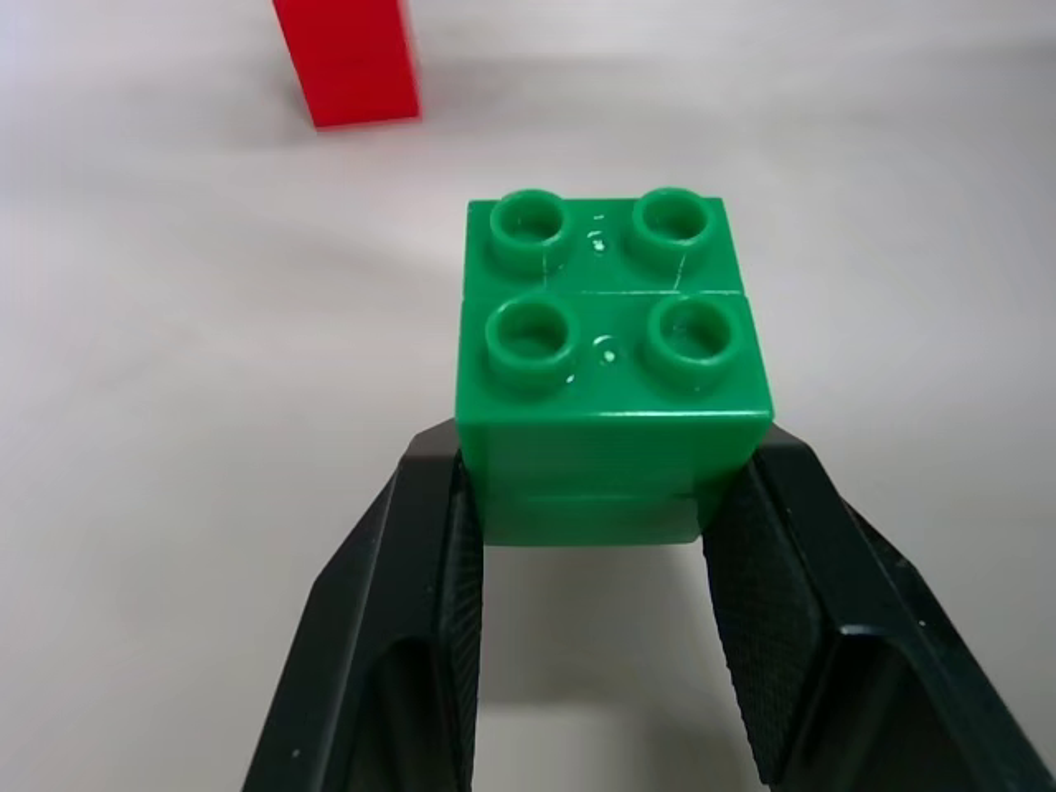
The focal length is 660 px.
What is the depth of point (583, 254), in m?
0.079
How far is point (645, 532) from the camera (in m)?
0.084
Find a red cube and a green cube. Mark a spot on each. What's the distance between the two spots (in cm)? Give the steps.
Red cube: pixel (348, 61), depth ≈ 16.7 cm
Green cube: pixel (612, 372), depth ≈ 7.0 cm
Difference across the image ≈ 10.0 cm
Depth difference = 16.7 - 7.0 = 9.7 cm
Distance = √(difference across the image² + depth difference²) = √(10.0² + 9.7²) = 13.9 cm
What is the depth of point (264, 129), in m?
0.174
